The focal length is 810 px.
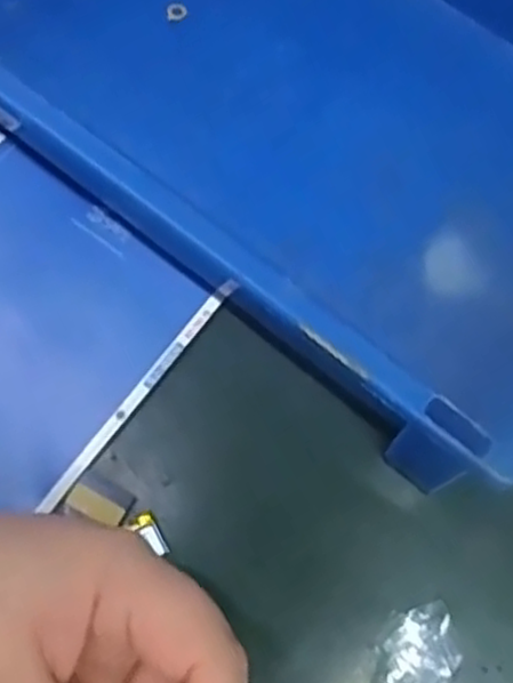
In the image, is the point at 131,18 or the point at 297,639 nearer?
the point at 297,639

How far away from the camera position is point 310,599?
301mm

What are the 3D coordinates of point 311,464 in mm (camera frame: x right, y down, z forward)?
(21, 47, 318)

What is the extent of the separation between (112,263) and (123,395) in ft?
0.182

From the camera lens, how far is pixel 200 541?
12.22 inches

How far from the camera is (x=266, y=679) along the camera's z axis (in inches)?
11.46

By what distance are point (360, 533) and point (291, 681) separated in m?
0.055

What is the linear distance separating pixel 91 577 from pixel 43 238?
0.165 metres

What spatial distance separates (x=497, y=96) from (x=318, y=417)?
17.1 centimetres

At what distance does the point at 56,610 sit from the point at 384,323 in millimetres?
155

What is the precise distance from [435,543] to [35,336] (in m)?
0.174

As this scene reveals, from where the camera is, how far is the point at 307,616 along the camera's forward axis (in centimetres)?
29.8

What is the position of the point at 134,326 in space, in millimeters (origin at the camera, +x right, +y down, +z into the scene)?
(-49, -7, 330)

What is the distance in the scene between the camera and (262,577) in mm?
304

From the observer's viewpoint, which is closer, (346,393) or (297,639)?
(297,639)

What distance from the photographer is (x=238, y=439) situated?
1.058ft

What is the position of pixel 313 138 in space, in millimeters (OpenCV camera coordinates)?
(26, -93, 364)

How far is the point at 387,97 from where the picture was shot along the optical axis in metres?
0.370

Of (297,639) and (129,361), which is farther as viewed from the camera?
(129,361)

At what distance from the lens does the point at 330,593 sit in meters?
0.301

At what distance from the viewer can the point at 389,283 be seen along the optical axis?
0.319 meters
